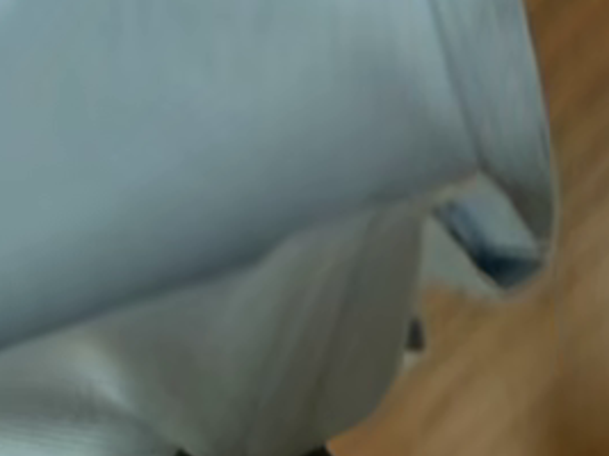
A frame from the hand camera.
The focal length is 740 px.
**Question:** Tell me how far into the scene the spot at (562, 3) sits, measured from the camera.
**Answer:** The camera is 0.183 metres from the spot at (562, 3).

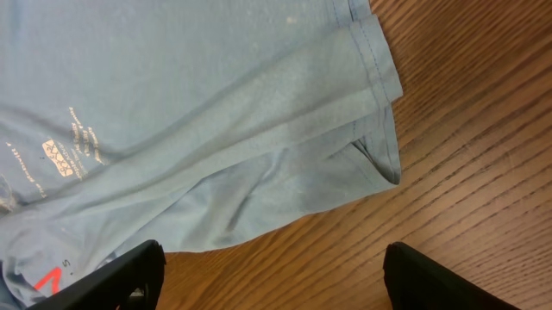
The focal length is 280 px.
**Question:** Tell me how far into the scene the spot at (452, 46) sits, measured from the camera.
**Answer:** The camera is 0.162 metres from the spot at (452, 46).

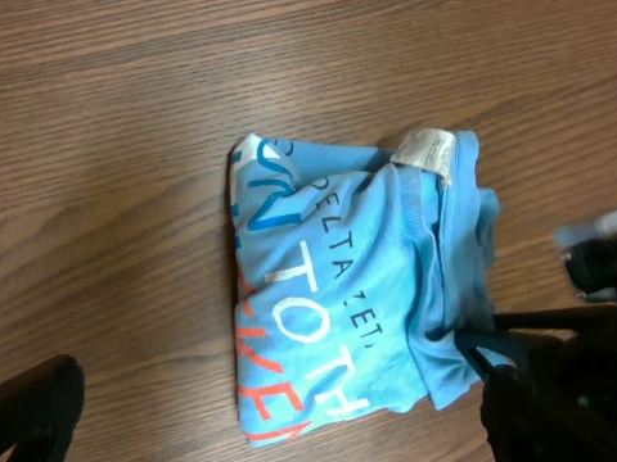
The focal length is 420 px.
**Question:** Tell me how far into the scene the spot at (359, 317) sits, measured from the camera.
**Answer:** The camera is 0.267 metres from the spot at (359, 317).

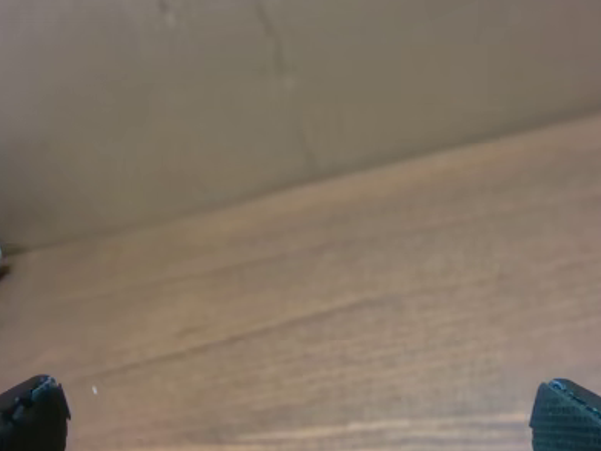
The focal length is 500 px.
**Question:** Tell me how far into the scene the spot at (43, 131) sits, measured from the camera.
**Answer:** The camera is 0.639 metres from the spot at (43, 131).

